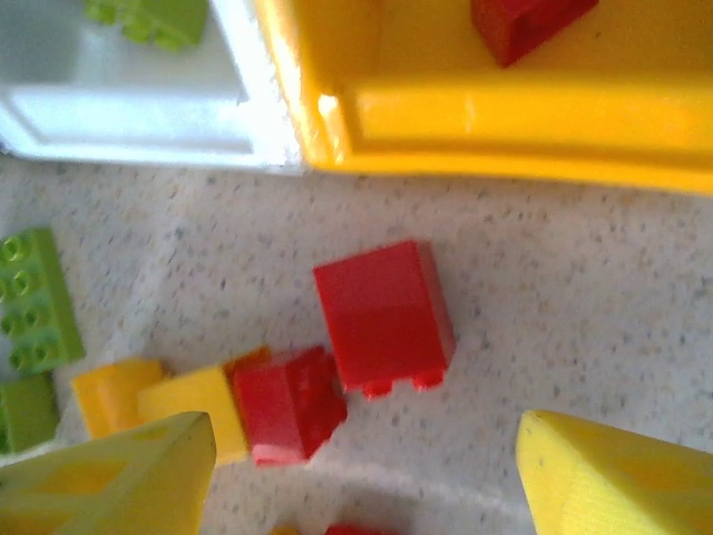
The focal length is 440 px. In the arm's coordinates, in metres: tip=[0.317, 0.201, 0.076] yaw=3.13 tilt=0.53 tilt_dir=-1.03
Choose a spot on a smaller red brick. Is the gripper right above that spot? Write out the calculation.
Smaller red brick: pixel (287, 401)
Spot straight below the gripper: (397, 391)
Error right in the picture ≈ -0.035 m
Error up in the picture ≈ -0.006 m
Picture right, in the arm's axes = (cos(yaw), sin(yaw)) = (cos(3.13), sin(3.13)) = (-1.000, 0.012)
Picture up, in the arm's axes = (-sin(yaw), cos(yaw)) = (-0.012, -1.000)
Move = error right × picture right + error up × picture up = -0.035 × (-1.000, 0.012) + (-0.006) × (-0.012, -1.000) = (0.035, 0.006) m
New position = tip + move = (0.317, 0.201) + (0.035, 0.006) = (0.352, 0.207) m
Distance to move = √(0.035² + 0.006²) = 0.036 m
Lined up (within 0.02 m)? 0.036 ≥ 0.02, so no
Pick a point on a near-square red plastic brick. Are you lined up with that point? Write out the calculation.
Near-square red plastic brick: pixel (384, 311)
Spot straight below the gripper: (397, 391)
Error right in the picture ≈ -0.003 m
Error up in the picture ≈ 0.023 m
Picture right, in the arm's axes = (cos(yaw), sin(yaw)) = (cos(3.13), sin(3.13)) = (-1.000, 0.012)
Picture up, in the arm's axes = (-sin(yaw), cos(yaw)) = (-0.012, -1.000)
Move = error right × picture right + error up × picture up = -0.003 × (-1.000, 0.012) + 0.023 × (-0.012, -1.000) = (0.003, -0.023) m
New position = tip + move = (0.317, 0.201) + (0.003, -0.023) = (0.320, 0.178) m
Distance to move = √(0.003² + (-0.023)²) = 0.023 m
Lined up (within 0.02 m)? 0.023 ≥ 0.02, so no
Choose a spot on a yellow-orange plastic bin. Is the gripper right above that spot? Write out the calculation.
Yellow-orange plastic bin: pixel (500, 117)
Spot straight below the gripper: (397, 391)
Error right in the picture ≈ 0.028 m
Error up in the picture ≈ 0.071 m
Picture right, in the arm's axes = (cos(yaw), sin(yaw)) = (cos(3.13), sin(3.13)) = (-1.000, 0.012)
Picture up, in the arm's axes = (-sin(yaw), cos(yaw)) = (-0.012, -1.000)
Move = error right × picture right + error up × picture up = 0.028 × (-1.000, 0.012) + 0.071 × (-0.012, -1.000) = (-0.029, -0.071) m
New position = tip + move = (0.317, 0.201) + (-0.029, -0.071) = (0.288, 0.130) m
Distance to move = √((-0.029)² + (-0.071)²) = 0.077 m
Lined up (within 0.02 m)? 0.077 ≥ 0.02, so no
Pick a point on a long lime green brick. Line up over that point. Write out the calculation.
Long lime green brick: pixel (39, 295)
Spot straight below the gripper: (397, 391)
Error right in the picture ≈ -0.168 m
Error up in the picture ≈ 0.023 m
Picture right, in the arm's axes = (cos(yaw), sin(yaw)) = (cos(3.13), sin(3.13)) = (-1.000, 0.012)
Picture up, in the arm's axes = (-sin(yaw), cos(yaw)) = (-0.012, -1.000)
Move = error right × picture right + error up × picture up = -0.168 × (-1.000, 0.012) + 0.023 × (-0.012, -1.000) = (0.168, -0.025) m
New position = tip + move = (0.317, 0.201) + (0.168, -0.025) = (0.485, 0.176) m
Distance to move = √(0.168² + (-0.025)²) = 0.170 m
Lined up already (within 0.02 m)? 0.170 ≥ 0.02, so no
